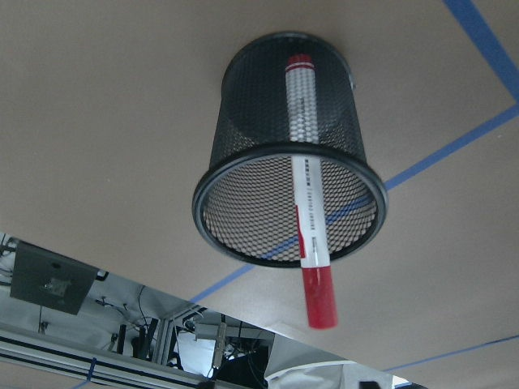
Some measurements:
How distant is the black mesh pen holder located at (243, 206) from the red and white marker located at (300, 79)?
2.8 inches
